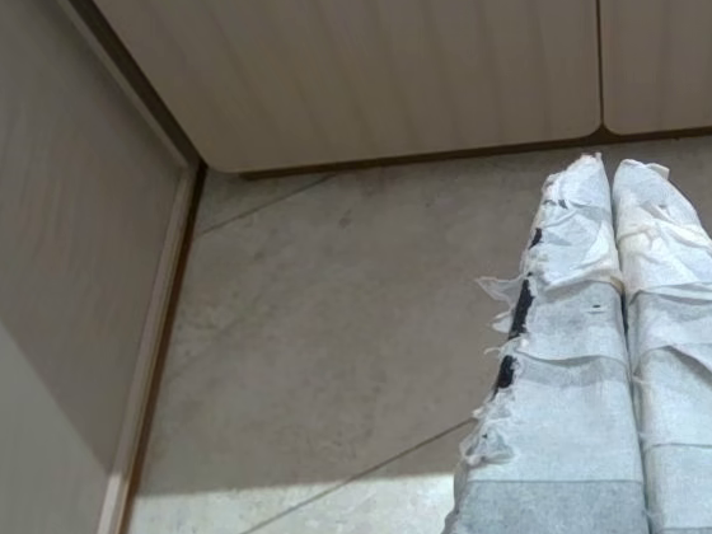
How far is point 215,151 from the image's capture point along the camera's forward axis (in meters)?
0.904

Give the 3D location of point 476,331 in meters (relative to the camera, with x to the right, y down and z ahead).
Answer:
(0.119, 0.064, 0.816)

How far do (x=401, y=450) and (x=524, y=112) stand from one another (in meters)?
0.349

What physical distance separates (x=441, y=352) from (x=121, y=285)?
30.6 centimetres

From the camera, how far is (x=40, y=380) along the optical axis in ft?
2.367

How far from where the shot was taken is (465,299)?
2.754 feet

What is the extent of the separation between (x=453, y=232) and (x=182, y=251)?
0.294 m

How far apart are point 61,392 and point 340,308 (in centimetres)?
26.0

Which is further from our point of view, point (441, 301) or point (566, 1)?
point (441, 301)

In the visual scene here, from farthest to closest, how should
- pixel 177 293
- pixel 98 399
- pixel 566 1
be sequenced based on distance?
pixel 177 293
pixel 98 399
pixel 566 1

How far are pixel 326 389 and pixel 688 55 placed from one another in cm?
46.9

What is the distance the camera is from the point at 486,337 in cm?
82.1

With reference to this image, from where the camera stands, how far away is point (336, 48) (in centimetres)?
75.8

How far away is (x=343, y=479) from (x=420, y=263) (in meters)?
0.232

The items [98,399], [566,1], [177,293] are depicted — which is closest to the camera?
[566,1]

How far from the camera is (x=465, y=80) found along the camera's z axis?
782 millimetres

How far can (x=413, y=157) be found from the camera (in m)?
0.947

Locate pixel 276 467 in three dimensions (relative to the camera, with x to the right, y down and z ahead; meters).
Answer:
(-0.068, 0.182, 0.794)

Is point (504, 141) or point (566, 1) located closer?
point (566, 1)

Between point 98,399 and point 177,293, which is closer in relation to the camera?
point 98,399

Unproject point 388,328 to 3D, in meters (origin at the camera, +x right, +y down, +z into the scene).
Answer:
(0.035, 0.061, 0.841)

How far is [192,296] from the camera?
3.034 feet

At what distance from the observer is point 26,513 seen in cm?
69.6
